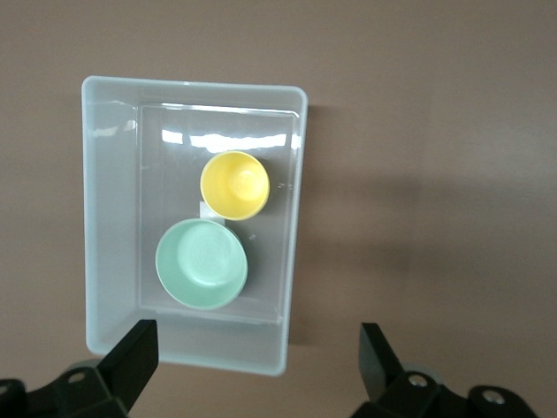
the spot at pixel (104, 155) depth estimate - 41.4 cm
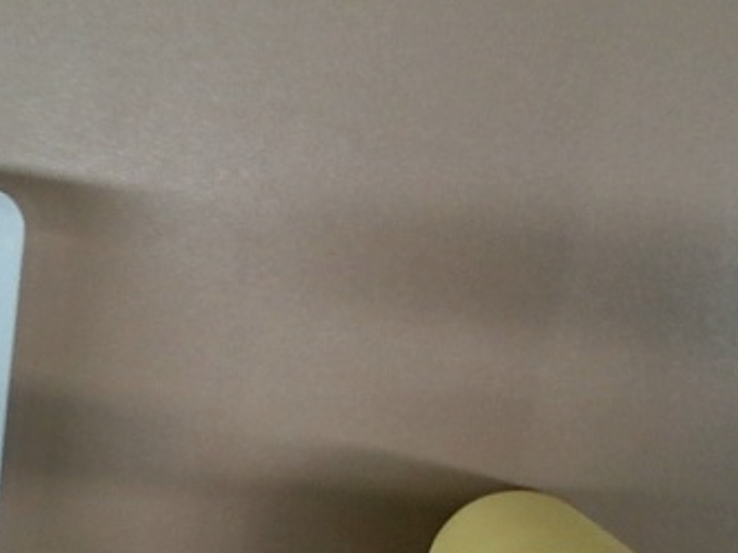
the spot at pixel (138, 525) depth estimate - 27.0 cm
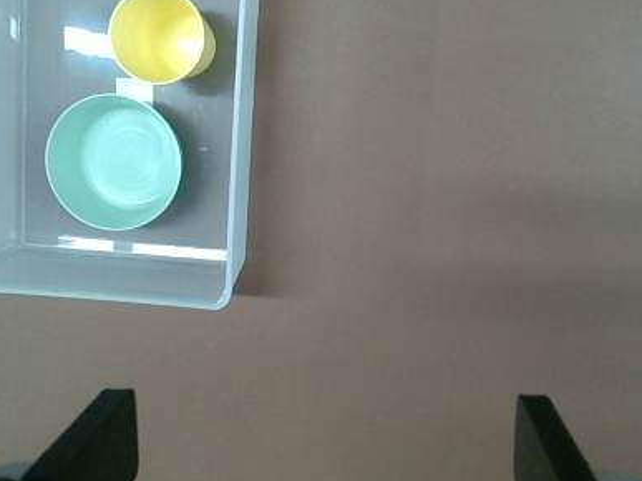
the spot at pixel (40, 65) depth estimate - 60.5 cm
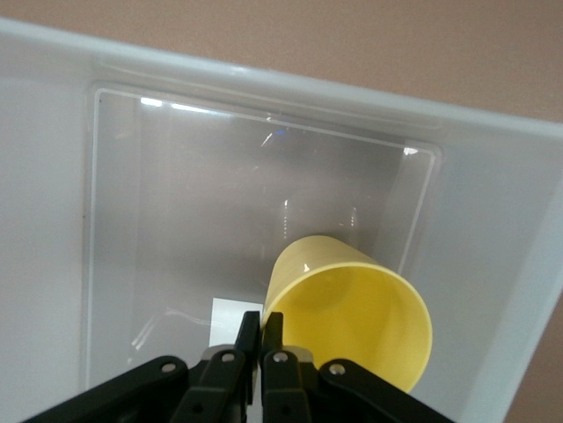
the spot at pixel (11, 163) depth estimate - 21.2 cm
